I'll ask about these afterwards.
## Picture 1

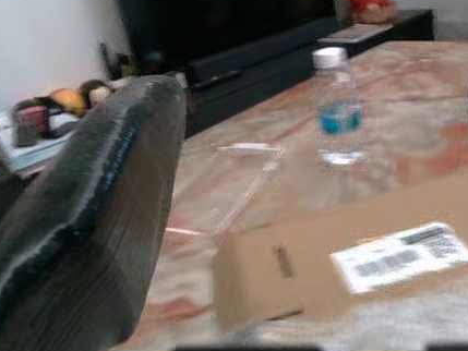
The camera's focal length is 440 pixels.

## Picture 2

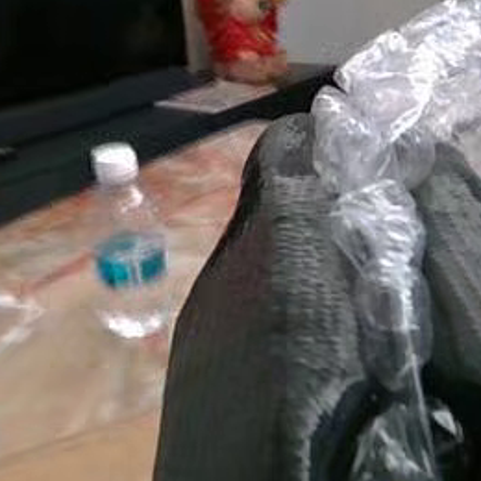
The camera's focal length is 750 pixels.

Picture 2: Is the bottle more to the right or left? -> Left.
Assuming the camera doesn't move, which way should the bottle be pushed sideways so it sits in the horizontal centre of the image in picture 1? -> Left.
